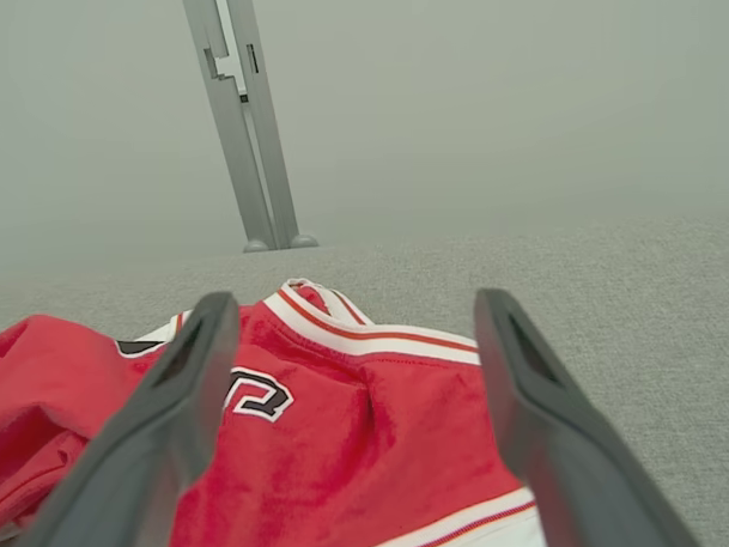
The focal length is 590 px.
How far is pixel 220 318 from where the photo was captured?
9.7cm

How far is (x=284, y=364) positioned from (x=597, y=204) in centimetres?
61.6

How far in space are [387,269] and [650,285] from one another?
0.170 m

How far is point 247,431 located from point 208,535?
1.65 inches

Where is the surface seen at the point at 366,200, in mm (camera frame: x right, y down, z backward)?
(4, -98, -789)

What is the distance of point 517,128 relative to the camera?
2.403 ft

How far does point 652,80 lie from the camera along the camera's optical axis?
0.697 m

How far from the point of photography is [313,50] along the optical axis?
70.1 cm

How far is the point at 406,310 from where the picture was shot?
372 mm

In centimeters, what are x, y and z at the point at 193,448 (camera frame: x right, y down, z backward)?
(-2.4, 2.5, -8.4)

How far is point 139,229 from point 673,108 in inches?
27.81

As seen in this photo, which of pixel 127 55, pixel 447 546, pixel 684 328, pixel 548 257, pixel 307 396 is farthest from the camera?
pixel 127 55

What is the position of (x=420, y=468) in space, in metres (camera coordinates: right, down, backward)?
(0.022, 0.077, -0.237)

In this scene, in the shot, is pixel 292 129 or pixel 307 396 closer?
pixel 307 396

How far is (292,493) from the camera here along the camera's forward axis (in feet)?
0.777

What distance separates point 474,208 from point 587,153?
0.151 m

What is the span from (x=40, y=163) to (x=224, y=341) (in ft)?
2.684

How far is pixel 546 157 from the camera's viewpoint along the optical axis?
2.451ft

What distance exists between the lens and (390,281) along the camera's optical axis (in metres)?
0.411

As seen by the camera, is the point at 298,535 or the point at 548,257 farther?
the point at 548,257

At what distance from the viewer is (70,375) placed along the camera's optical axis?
24.1cm

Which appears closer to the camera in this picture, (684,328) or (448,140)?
(684,328)

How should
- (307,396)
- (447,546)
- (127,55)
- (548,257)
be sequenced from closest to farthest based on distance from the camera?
(447,546) → (307,396) → (548,257) → (127,55)
